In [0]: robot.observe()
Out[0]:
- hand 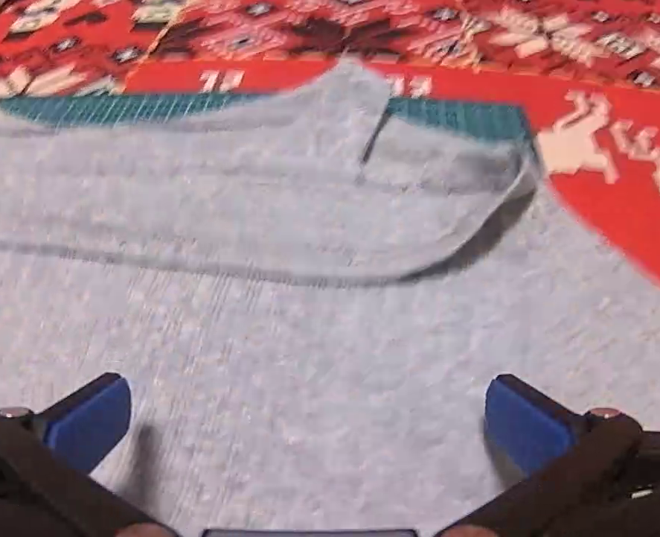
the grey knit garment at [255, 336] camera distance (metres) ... 0.210
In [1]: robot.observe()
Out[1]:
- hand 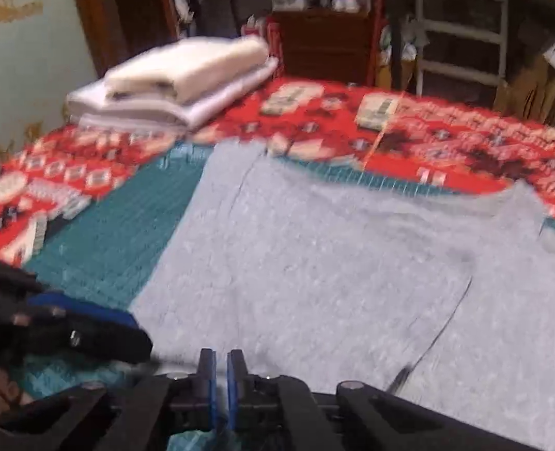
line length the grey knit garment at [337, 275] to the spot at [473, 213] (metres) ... 0.131
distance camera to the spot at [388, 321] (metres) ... 0.204
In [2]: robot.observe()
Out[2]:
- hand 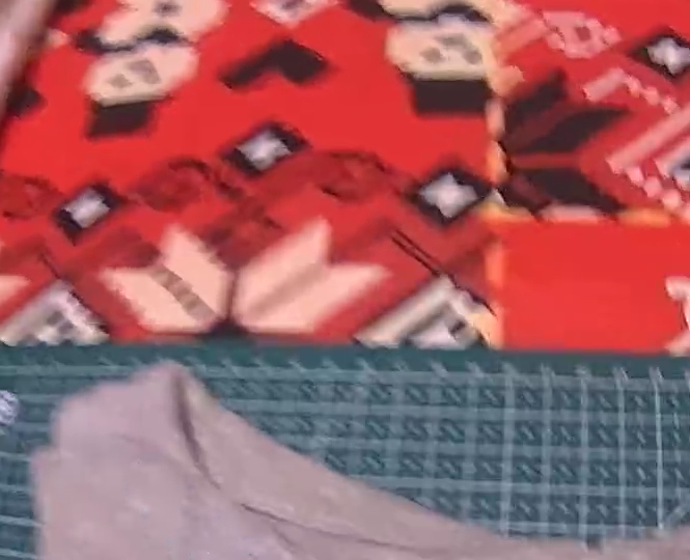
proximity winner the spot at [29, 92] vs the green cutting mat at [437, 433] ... green cutting mat at [437, 433]
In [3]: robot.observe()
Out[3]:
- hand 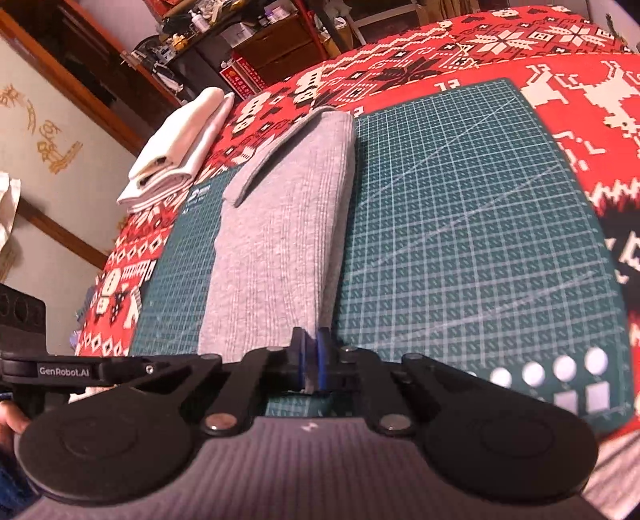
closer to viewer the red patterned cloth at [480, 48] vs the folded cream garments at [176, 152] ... red patterned cloth
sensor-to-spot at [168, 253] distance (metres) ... 0.390
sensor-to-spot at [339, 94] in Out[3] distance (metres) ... 0.377
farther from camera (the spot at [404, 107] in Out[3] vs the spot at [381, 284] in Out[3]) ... spot at [404, 107] in Out[3]
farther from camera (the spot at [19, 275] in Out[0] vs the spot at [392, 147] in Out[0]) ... spot at [392, 147] in Out[0]
